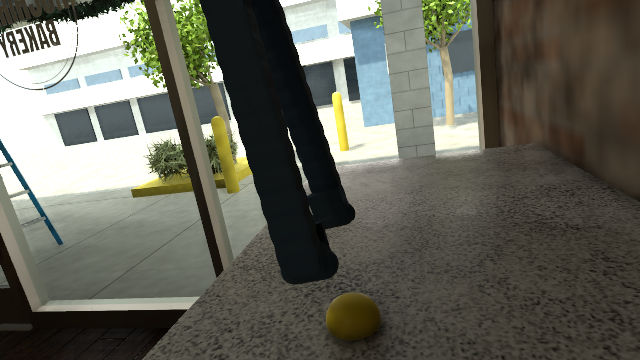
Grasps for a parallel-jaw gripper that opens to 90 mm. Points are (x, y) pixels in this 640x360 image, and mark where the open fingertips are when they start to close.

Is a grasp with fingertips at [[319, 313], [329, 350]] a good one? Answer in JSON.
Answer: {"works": false, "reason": "slips"}

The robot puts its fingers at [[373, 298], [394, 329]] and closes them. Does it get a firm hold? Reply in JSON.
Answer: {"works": false, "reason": "slips"}

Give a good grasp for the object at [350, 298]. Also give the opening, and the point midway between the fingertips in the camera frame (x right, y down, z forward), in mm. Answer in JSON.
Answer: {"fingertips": [[324, 340], [379, 304]], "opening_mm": 76, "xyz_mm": [35, 146, 383]}

